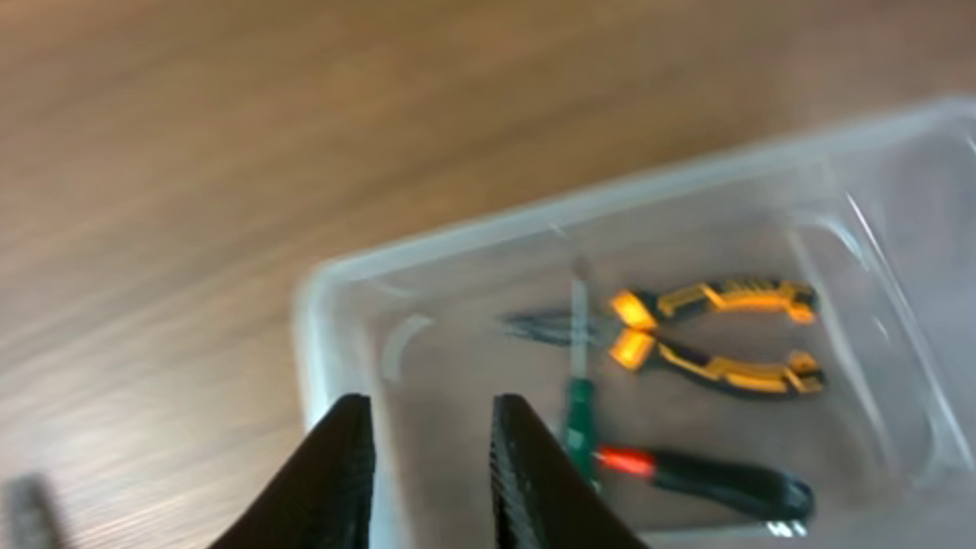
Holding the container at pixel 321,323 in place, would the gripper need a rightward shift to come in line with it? no
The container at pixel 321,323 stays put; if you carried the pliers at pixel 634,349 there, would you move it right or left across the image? left
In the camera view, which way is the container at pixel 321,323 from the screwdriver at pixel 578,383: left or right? left
